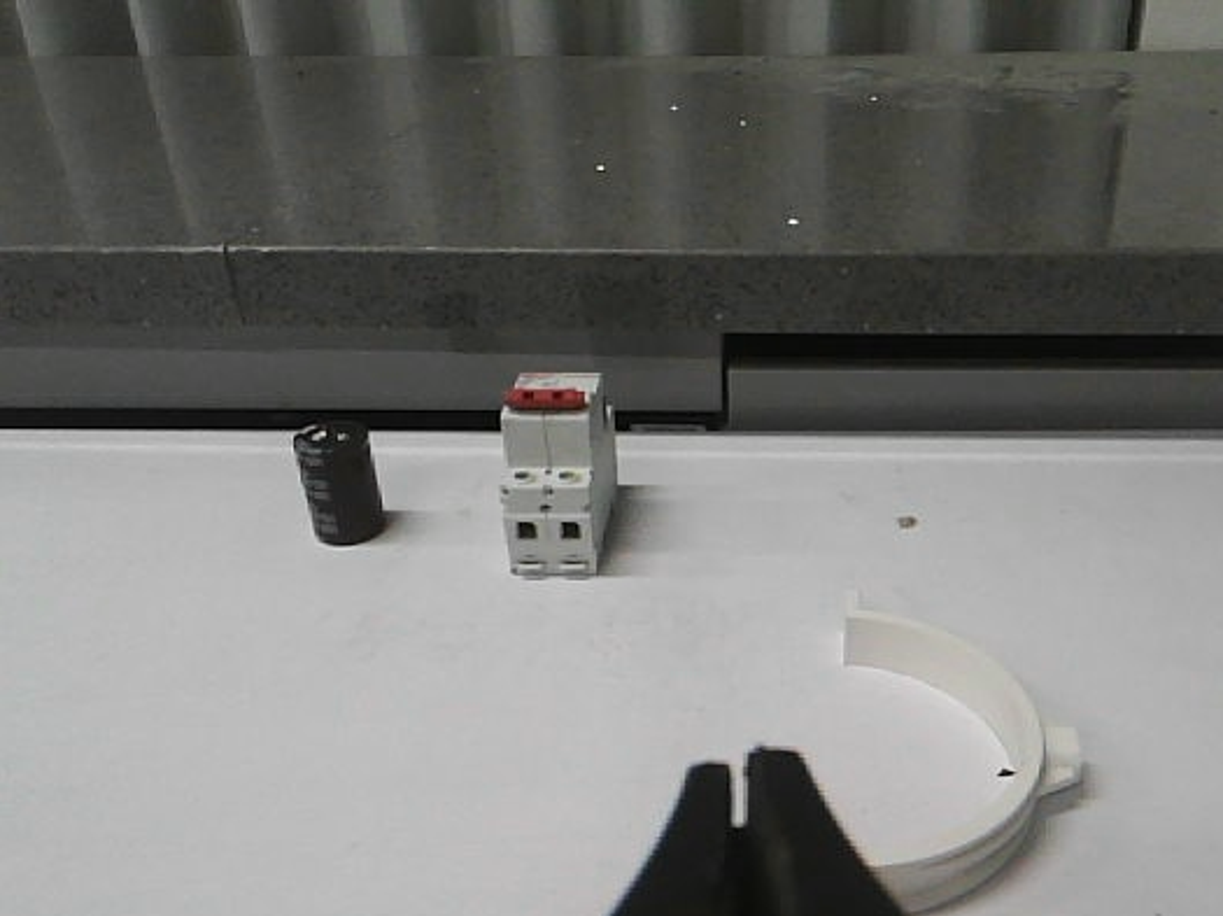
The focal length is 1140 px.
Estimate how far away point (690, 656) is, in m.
0.424
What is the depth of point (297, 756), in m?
0.380
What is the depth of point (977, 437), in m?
0.576
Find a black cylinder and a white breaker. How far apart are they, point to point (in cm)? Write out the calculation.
Black cylinder: pixel (336, 467), depth ≈ 47.5 cm
White breaker: pixel (560, 488), depth ≈ 44.9 cm
Gap across the image ≈ 9.6 cm
Depth gap = 47.5 - 44.9 = 2.6 cm
Distance = sqrt(gap across the image^2 + depth gap^2) = sqrt(9.6^2 + 2.6^2) = 9.9 cm
